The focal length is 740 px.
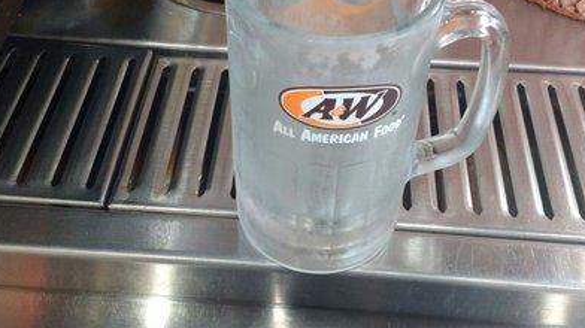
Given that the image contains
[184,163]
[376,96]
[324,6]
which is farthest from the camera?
[184,163]

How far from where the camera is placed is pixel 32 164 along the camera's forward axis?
1.43 feet

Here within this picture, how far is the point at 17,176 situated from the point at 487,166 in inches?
10.8

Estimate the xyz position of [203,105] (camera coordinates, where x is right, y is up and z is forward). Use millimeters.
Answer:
(-56, 37, 466)

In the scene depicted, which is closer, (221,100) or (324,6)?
(324,6)

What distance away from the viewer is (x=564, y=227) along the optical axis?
402 millimetres

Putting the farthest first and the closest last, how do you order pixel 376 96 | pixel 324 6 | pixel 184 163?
pixel 184 163 → pixel 324 6 → pixel 376 96

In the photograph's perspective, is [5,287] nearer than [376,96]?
No

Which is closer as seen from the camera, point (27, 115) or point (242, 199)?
point (242, 199)

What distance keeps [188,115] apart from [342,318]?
16cm

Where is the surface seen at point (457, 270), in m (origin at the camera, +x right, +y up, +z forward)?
(0.09, -0.06, 0.38)

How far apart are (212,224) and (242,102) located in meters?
0.10

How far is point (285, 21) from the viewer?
36 cm

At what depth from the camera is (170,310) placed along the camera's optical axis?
1.35ft

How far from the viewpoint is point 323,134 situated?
307mm

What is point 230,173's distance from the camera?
43 cm

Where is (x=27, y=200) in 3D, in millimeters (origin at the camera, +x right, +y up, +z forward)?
(-148, -20, 414)

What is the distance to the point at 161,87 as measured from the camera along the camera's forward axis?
0.48m

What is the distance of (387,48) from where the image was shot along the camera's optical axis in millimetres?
281

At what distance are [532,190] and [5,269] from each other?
298 millimetres

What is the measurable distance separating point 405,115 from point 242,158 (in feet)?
0.29

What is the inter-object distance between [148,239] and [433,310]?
6.3 inches

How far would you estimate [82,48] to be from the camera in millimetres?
509
